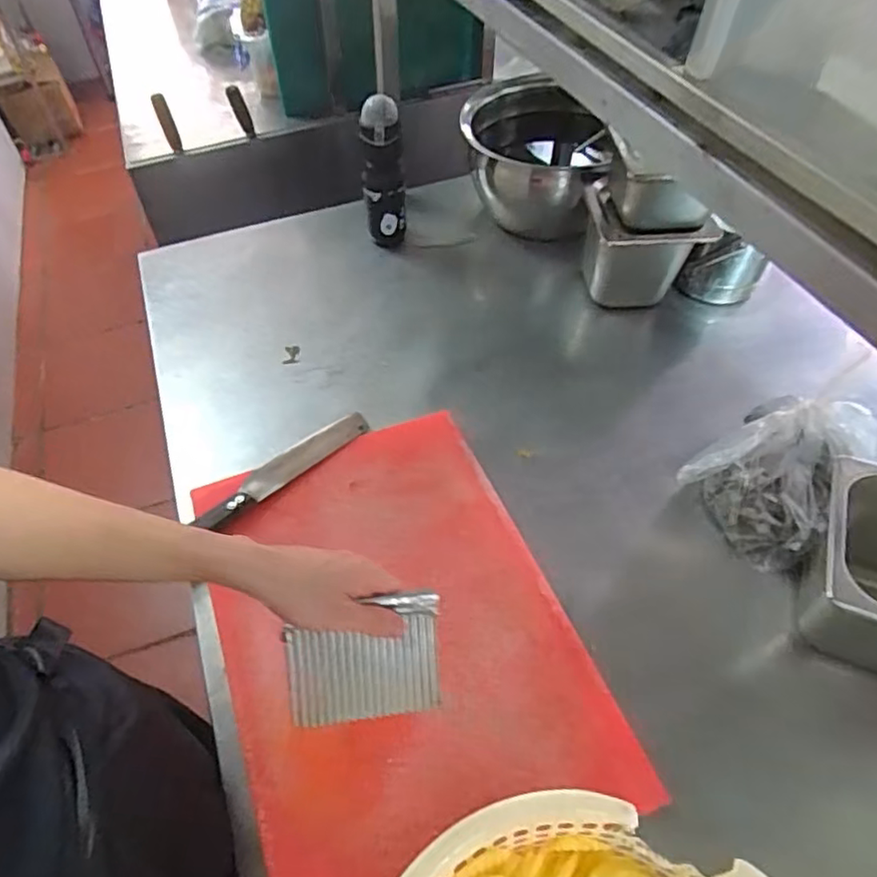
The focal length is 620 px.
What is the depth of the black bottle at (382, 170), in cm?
102.6
